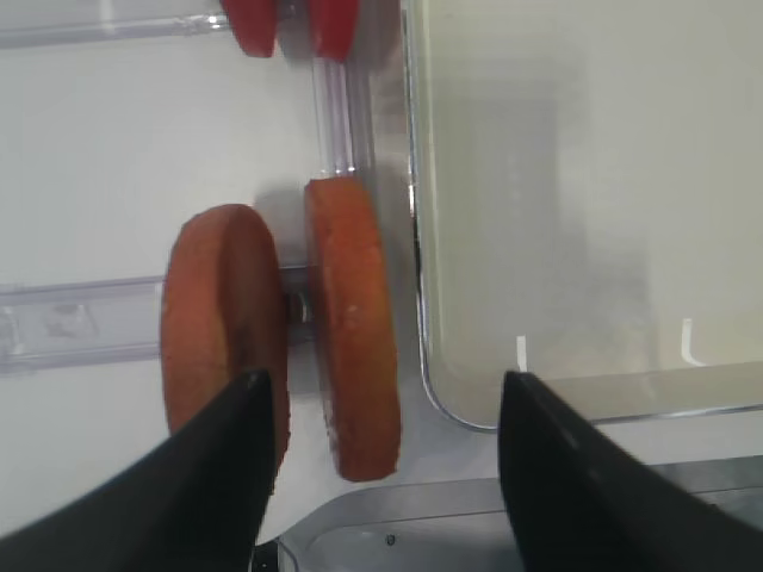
[request] is the large white rectangular tray at (572, 178) on the gripper's right side
[reply] yes
[request] What's the approach distance from the fingertips to the large white rectangular tray at (572, 178) in millimeters? Digits only.
[reply] 132
[request] How far above or below the gripper's pointing line does the large white rectangular tray at (572, 178) sit in the in-hand camera in millimeters? Digits only. Count up as positive.
[reply] 14
